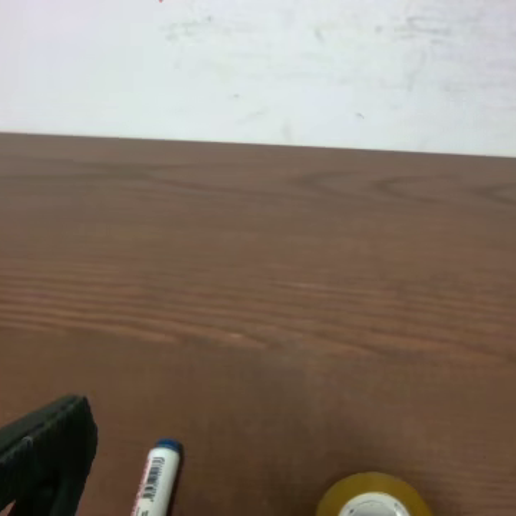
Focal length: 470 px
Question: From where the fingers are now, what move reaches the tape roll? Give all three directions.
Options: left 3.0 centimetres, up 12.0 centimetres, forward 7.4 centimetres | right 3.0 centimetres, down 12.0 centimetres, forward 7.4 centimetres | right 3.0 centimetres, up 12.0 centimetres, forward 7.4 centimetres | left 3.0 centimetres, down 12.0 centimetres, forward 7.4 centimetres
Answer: right 3.0 centimetres, down 12.0 centimetres, forward 7.4 centimetres

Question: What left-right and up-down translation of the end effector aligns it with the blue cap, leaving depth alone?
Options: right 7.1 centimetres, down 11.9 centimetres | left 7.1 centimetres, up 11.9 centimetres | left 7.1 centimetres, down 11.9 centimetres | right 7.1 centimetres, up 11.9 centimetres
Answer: left 7.1 centimetres, down 11.9 centimetres

